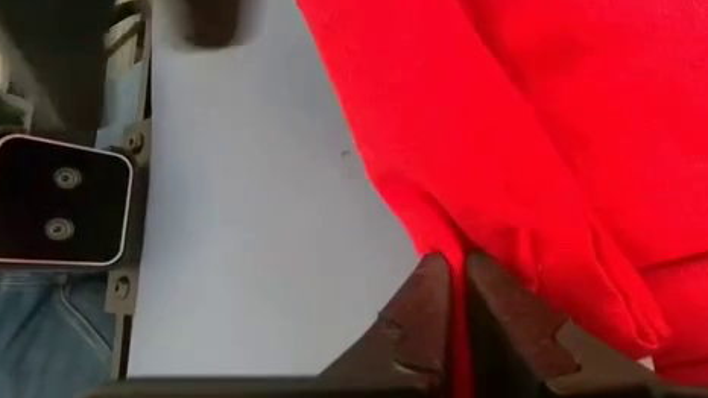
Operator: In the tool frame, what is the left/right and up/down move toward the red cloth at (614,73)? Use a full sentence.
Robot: Aligning the claw with the red cloth at (614,73) in the tool frame takes 3.4 cm right and 4.1 cm up.
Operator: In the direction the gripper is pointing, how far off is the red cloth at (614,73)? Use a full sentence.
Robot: The red cloth at (614,73) lies ahead of the gripper tips, along the gripper axis, by 1.7 cm.
